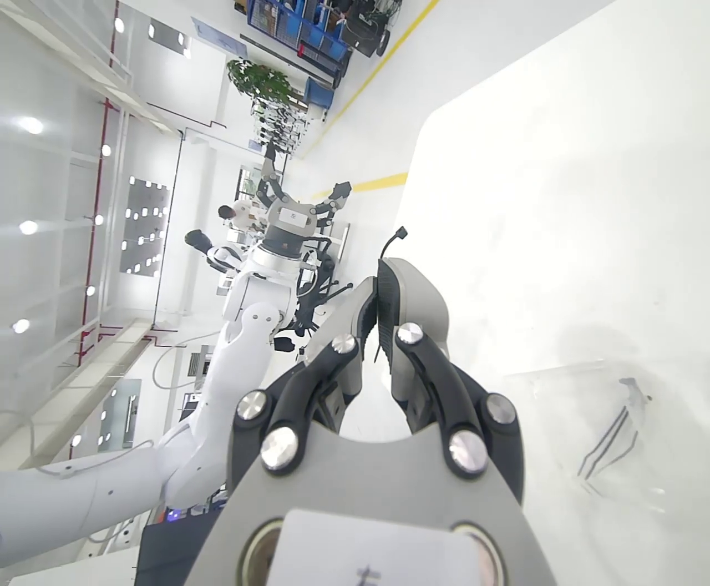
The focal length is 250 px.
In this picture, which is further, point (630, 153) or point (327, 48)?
point (327, 48)

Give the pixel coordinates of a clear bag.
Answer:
[554, 405]

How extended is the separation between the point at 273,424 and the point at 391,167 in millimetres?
2320

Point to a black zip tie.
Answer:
(391, 244)

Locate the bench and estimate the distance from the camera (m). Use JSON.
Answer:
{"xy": [554, 195], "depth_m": 0.283}

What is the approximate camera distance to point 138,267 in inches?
230.31

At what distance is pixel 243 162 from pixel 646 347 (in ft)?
24.74

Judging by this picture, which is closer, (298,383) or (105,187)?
(298,383)

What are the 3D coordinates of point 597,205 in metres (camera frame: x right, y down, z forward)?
(0.219, -0.068, 0.245)

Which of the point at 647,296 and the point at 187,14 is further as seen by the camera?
the point at 187,14

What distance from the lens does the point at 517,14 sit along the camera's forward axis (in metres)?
1.26

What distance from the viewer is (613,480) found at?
7.70 inches

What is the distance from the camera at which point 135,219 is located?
223.76 inches

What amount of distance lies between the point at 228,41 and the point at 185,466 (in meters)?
5.91

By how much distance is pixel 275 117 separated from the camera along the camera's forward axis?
17.610 feet

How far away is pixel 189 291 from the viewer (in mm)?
6219

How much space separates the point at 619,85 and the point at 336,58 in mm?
5299

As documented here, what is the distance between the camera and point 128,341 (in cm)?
562.0

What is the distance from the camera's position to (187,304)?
20.508ft

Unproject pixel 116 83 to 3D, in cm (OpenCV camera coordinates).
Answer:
(-442.2, -324.4, 418.3)
